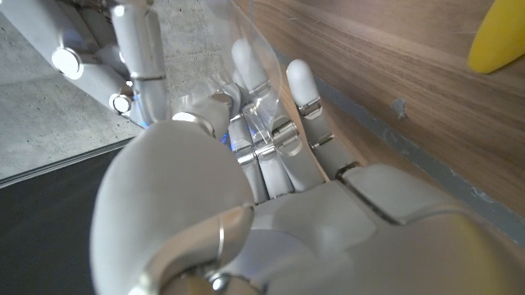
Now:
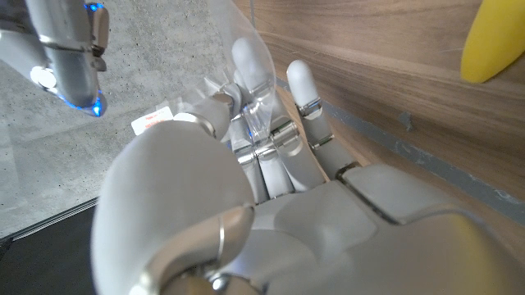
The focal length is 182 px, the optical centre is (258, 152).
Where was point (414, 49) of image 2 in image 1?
[422, 27]
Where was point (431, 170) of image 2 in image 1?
[414, 162]
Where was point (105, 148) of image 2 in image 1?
[79, 105]
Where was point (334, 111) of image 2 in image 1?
[327, 90]
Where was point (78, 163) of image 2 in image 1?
[48, 118]
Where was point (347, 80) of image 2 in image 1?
[345, 57]
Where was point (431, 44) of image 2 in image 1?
[442, 23]
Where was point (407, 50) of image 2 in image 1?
[414, 28]
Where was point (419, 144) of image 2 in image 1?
[408, 134]
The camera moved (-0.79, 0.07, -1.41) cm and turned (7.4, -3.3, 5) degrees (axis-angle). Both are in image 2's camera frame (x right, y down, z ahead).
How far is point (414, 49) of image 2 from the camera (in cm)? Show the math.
In image 1: (422, 27)
Lens distortion: small, but non-square pixels can throw off triangulation
Depth by eye ≈ 17.2 cm
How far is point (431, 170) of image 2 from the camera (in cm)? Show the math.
In image 1: (414, 162)
Lens distortion: small
With the camera's turn undone = (414, 162) rotated by (-7.4, 3.3, -5) degrees = (436, 172)
Parallax in x = 436 - 431 = 5 px, too small to triangulate
Depth by eye ≈ 19.0 cm
